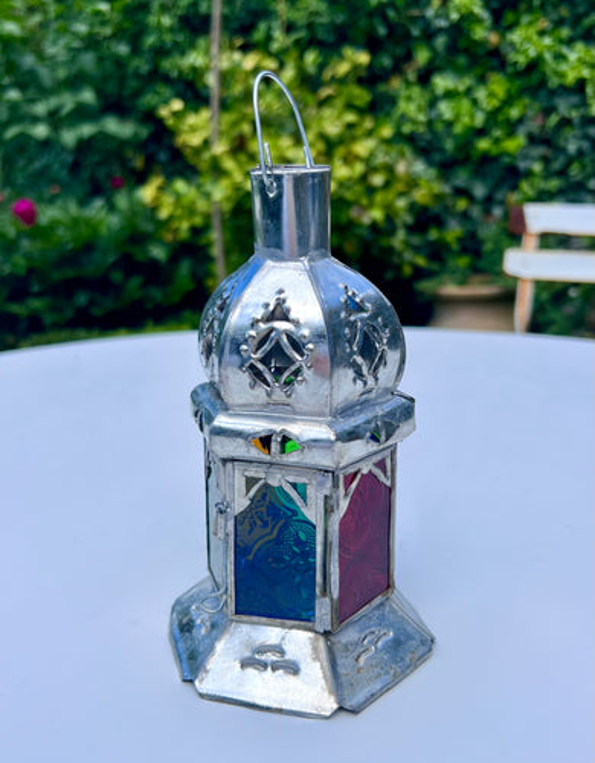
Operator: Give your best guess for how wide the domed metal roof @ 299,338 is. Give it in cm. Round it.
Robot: ~8 cm
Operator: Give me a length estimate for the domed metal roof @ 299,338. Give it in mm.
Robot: ~149 mm
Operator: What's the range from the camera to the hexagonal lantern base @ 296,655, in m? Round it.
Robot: ~0.52 m
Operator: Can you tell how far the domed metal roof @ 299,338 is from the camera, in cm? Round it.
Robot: ~50 cm
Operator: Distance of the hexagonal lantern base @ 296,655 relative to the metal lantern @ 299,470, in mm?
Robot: ~73 mm
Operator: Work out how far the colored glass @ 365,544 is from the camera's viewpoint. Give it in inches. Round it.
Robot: ~21 in
